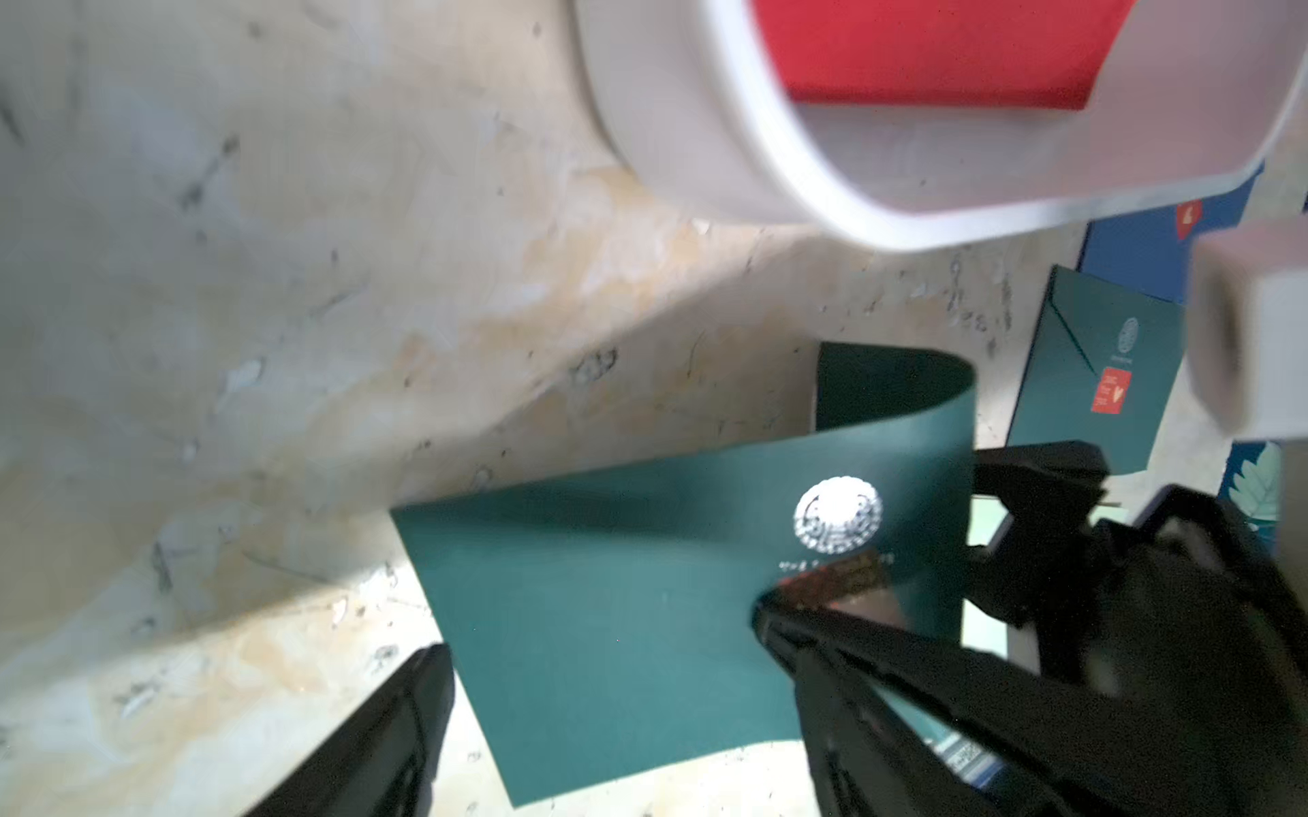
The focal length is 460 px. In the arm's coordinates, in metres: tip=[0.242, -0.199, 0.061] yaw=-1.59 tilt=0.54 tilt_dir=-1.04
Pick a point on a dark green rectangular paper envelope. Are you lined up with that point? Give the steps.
Dark green rectangular paper envelope: at (637, 602)
Where the gripper would land: (582, 589)
Error right in the image ≈ 0.014 m
Error up in the image ≈ -0.005 m
Image right, in the arm's axes = (cos(yaw), sin(yaw)) = (cos(-1.59), sin(-1.59)) = (-0.019, -1.000)
Image up, in the arm's axes = (-sin(yaw), cos(yaw)) = (1.000, -0.019)
Move = error right × image right + error up × image up = 0.014 × (-0.019, -1.000) + (-0.005) × (1.000, -0.019) = (-0.005, -0.014) m
Goal = tip + move = (0.242, -0.199) + (-0.005, -0.014) = (0.237, -0.213) m
Distance to move = √((-0.005)² + (-0.014)²) = 0.015 m
Lined up (within 0.02 m)? 0.015 < 0.02, so yes
